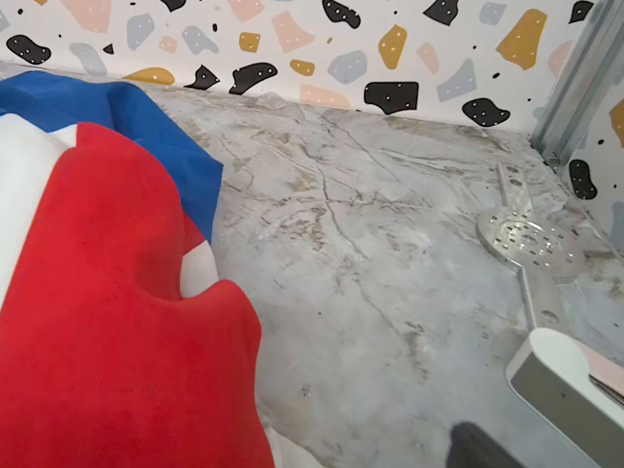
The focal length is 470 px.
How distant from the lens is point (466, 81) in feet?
1.665

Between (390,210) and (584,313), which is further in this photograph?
(390,210)

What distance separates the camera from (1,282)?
0.130 m

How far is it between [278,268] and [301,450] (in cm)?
10.3

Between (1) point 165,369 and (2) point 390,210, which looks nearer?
(1) point 165,369

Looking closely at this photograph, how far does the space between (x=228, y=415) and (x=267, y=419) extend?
3.26 inches

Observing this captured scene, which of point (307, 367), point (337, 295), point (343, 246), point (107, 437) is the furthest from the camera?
point (343, 246)

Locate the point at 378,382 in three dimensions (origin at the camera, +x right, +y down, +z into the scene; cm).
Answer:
(2.9, 6.7, 25.1)

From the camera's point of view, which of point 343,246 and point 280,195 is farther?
point 280,195

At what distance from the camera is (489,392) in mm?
264

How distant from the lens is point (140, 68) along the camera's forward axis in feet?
1.542

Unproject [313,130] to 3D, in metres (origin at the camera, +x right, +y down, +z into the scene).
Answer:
(-0.001, -0.090, 0.428)

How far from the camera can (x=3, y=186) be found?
14.4 centimetres

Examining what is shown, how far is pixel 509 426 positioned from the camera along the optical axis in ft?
0.826

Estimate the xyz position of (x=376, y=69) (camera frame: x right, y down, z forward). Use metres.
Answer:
(0.063, -0.161, 0.492)

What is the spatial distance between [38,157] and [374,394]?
0.604 feet

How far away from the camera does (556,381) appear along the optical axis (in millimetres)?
249

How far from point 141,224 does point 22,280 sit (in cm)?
4.3

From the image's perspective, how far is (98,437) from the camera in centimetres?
12.1

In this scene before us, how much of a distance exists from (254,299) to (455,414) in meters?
0.111

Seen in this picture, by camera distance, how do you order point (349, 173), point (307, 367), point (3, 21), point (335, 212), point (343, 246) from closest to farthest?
point (307, 367) → point (343, 246) → point (335, 212) → point (349, 173) → point (3, 21)

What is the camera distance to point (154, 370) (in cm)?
13.1

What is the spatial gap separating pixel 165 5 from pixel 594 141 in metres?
0.439
